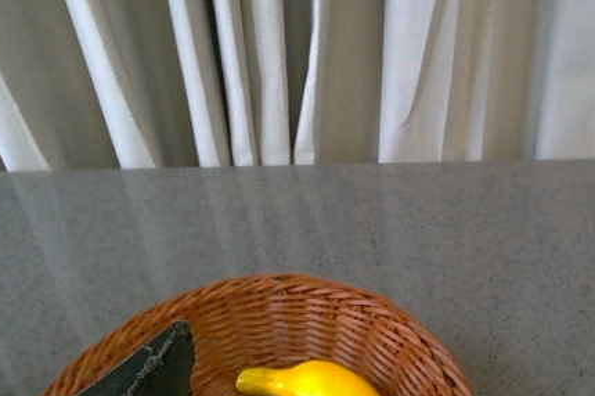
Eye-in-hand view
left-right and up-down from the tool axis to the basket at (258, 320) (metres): left 0.089, then down 0.179
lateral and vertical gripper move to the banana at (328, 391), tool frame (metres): left 0.036, then down 0.179
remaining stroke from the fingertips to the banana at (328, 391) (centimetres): 15.2
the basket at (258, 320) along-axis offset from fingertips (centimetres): 21.4
